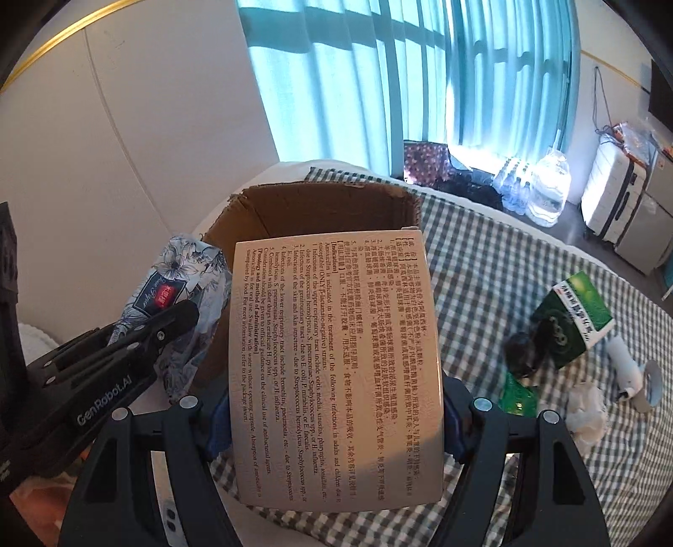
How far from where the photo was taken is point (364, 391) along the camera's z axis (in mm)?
79

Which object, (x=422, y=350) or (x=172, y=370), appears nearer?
(x=422, y=350)

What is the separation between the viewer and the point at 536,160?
1.321m

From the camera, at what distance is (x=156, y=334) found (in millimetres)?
116

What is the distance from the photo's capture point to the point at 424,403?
3.01 inches

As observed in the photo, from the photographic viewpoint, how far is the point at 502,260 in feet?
1.108

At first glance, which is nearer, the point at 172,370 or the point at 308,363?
the point at 308,363

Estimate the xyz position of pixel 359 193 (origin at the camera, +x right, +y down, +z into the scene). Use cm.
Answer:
(2.5, -9.4, 26.4)

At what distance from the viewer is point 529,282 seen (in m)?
0.307

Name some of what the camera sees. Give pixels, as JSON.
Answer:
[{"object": "tape roll", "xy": [651, 383]}]

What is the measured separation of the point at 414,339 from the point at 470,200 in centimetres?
147.3

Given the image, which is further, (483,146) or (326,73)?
(483,146)

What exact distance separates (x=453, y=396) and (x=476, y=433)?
0.018 m

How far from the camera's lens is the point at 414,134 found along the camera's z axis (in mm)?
1413

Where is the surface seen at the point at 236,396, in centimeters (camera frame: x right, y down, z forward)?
(-3.5, 4.0, 8.0)

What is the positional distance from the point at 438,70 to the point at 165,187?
1.705 metres

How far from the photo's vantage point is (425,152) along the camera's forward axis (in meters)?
1.366

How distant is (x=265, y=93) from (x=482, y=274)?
2.258 ft
